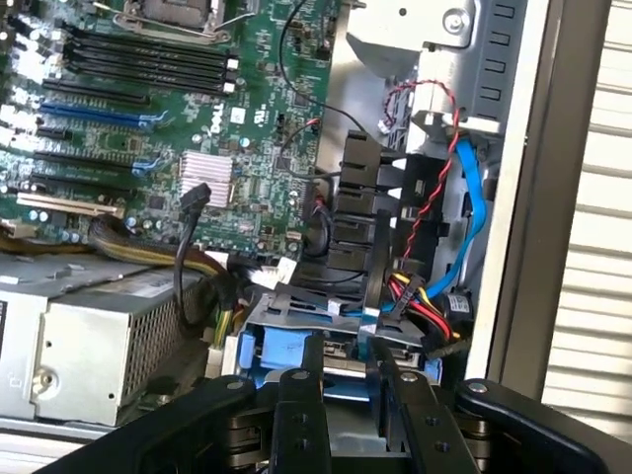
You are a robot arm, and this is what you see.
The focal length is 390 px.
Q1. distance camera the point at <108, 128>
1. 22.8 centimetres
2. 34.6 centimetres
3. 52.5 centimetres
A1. 2

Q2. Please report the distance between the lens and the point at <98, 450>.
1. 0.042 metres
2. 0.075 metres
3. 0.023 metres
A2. 2

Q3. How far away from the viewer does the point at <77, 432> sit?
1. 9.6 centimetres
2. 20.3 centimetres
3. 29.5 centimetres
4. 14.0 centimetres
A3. 2

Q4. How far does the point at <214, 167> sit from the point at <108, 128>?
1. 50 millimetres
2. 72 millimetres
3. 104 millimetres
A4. 3

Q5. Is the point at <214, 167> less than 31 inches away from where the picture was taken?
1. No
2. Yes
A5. 2

